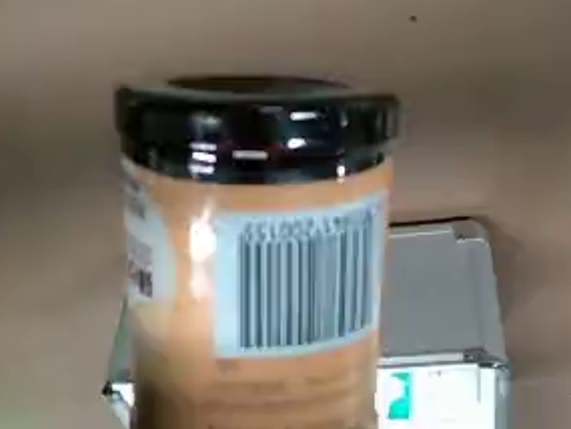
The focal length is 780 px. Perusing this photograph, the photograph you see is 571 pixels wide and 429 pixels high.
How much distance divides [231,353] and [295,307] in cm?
1.2

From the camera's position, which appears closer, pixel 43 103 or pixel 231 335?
pixel 231 335

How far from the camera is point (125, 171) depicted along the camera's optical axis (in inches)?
4.60

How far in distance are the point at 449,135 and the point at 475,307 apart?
0.106 metres

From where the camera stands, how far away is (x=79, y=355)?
2.208 feet

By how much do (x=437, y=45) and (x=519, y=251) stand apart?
0.613 feet

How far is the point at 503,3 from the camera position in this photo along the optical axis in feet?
1.339

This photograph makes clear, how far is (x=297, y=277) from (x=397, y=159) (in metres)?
0.386

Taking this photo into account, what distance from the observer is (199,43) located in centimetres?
43.6

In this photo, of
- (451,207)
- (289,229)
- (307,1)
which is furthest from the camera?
(451,207)

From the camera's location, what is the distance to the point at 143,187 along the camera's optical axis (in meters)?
0.113

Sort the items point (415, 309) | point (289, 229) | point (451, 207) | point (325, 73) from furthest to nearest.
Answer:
point (451, 207)
point (415, 309)
point (325, 73)
point (289, 229)

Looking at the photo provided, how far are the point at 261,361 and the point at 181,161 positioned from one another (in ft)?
0.105

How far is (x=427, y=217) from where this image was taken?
527 mm

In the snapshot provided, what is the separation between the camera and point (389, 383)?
18.23 inches

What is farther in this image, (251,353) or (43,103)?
(43,103)

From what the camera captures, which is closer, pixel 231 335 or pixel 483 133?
pixel 231 335

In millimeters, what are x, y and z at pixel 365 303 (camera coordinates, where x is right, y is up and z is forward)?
(13, -14, 121)

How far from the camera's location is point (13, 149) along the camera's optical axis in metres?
0.501

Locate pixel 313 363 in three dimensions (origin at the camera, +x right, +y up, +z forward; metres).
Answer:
(0.004, -0.023, 0.118)

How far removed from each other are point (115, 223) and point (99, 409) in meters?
0.271

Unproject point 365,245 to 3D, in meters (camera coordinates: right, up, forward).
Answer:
(0.012, -0.005, 0.117)

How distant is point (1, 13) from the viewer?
0.429 meters
